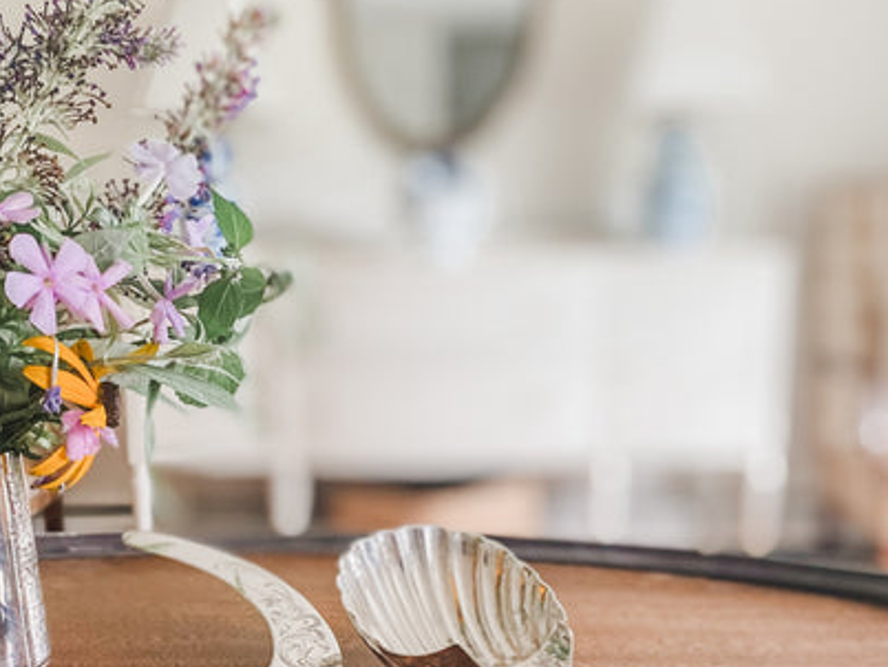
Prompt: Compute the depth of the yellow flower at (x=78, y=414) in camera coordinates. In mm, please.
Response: 688 millimeters

